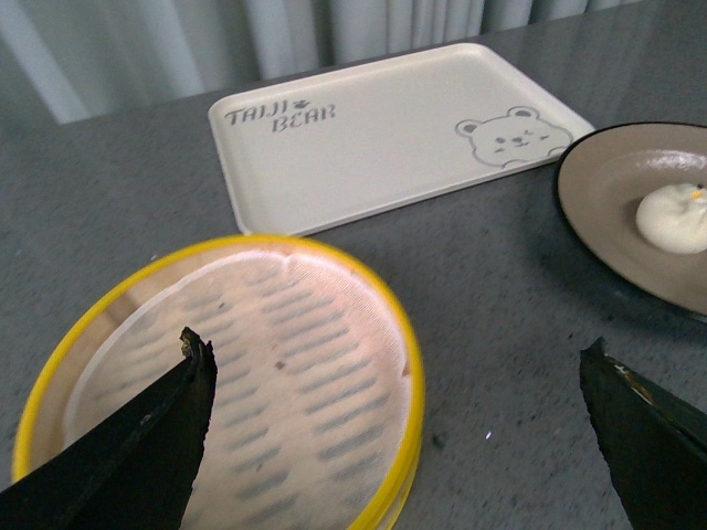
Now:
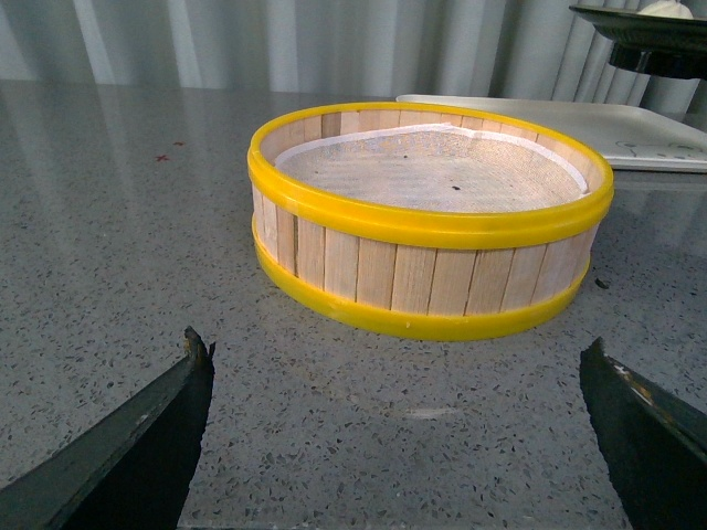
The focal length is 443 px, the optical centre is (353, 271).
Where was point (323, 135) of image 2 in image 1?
[117, 323]
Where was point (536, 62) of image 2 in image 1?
[359, 14]
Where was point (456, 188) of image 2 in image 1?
[280, 364]
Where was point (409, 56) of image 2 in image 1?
[211, 40]
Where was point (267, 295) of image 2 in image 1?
out of view
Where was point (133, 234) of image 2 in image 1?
out of view
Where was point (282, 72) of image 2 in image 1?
[61, 97]
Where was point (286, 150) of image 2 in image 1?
[75, 385]
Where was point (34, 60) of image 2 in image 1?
out of view
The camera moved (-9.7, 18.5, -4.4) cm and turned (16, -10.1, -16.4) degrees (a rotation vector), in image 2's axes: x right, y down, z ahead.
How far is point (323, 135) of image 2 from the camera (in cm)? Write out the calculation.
In image 1: (117, 323)
Lens distortion: small
With the camera's turn undone = (117, 323) rotated by (-16, 10.1, 16.4) degrees = (178, 387)
Shift in y = 387 − 135 = 252 px
Pixels from centre = 387 − 271 = 116 px
Depth = (focal length × move down − pixels from centre × move ahead) ÷ shift = (443 × 18.5 − 116 × (-4.4)) ÷ 252 = (8195.5 − (-510.4)) ÷ 252 = 8705.9 ÷ 252 = 34.5 cm
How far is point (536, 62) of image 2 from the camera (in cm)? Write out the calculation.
In image 1: (359, 14)
Lens distortion: small
With the camera's turn undone = (359, 14) rotated by (-16, 10.1, 16.4) degrees = (483, 175)
Shift in y = 175 − 62 = 113 px
Pixels from centre = 175 − 271 = -96 px
Depth = (focal length × move down − pixels from centre × move ahead) ÷ shift = (443 × 18.5 − (-96) × (-4.4)) ÷ 113 = (8195.5 − 422.4) ÷ 113 = 7773.1 ÷ 113 = 68.8 cm
